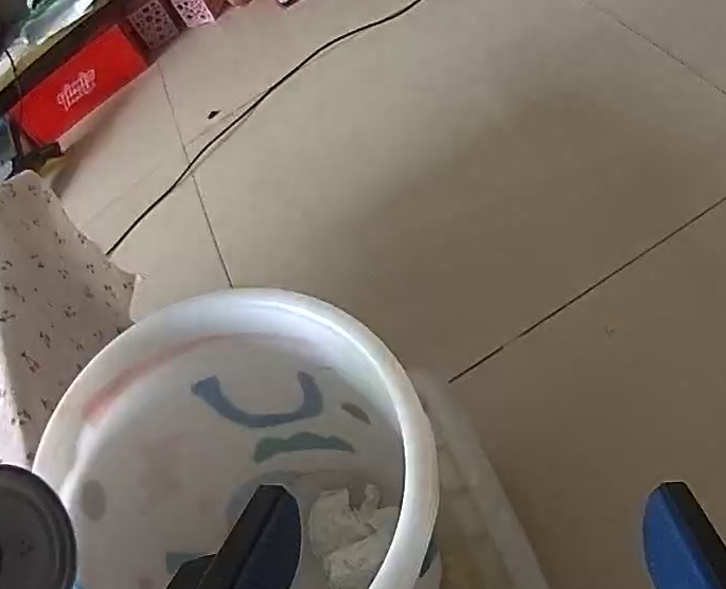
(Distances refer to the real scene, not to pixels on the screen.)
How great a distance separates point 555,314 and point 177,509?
0.371 metres

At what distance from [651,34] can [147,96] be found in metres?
0.848

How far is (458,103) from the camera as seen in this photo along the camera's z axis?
2.529ft

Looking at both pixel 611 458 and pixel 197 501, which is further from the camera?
pixel 611 458

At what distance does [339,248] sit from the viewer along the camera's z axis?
71.8 centimetres

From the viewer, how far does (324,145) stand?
823 mm

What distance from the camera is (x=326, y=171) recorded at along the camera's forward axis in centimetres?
79.4

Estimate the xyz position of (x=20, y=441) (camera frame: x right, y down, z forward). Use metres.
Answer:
(-0.184, 0.073, 0.306)

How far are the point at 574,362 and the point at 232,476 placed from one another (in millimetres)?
306

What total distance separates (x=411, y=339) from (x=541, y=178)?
8.65 inches

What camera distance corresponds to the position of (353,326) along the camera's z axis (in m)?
0.279

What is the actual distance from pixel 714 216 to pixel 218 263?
0.561 metres

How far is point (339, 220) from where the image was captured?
0.740 m

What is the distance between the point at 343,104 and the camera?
2.813 feet

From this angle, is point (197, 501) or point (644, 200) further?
point (644, 200)

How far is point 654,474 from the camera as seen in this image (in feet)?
1.513

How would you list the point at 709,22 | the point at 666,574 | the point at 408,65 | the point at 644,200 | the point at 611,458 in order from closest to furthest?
the point at 666,574 < the point at 611,458 < the point at 644,200 < the point at 709,22 < the point at 408,65

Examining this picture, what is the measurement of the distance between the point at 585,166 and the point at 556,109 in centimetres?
9.9

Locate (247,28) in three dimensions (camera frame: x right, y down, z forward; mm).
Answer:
(-221, -477, 1100)

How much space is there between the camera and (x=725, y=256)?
0.530 meters

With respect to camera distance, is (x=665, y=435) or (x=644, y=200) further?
(x=644, y=200)

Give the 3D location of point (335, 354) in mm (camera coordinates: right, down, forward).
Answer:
(-13, 28, 302)

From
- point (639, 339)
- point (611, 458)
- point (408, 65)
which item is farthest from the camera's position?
point (408, 65)
